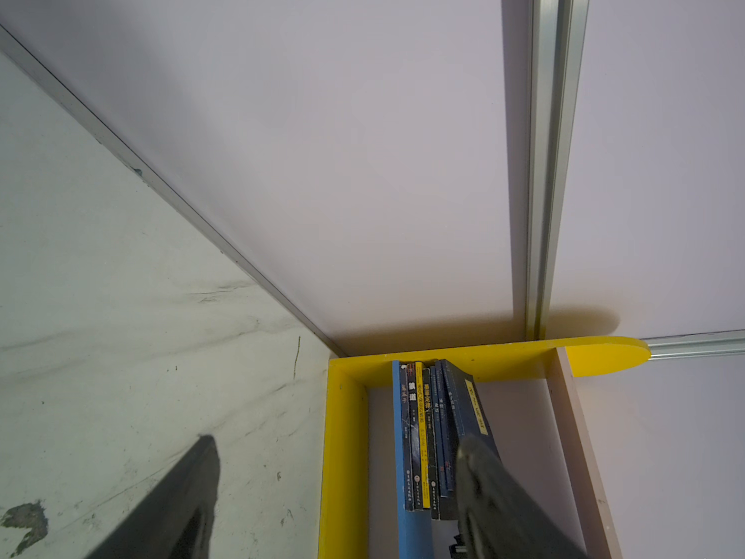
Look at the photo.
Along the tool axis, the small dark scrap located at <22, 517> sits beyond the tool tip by 2.8 inches.
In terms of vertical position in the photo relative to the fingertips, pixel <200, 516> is further down.
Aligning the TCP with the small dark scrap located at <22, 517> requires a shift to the left.
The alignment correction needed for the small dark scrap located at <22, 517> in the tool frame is 8.3 inches to the left and 6.1 inches down.
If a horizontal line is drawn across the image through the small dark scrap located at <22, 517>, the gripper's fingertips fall above it.
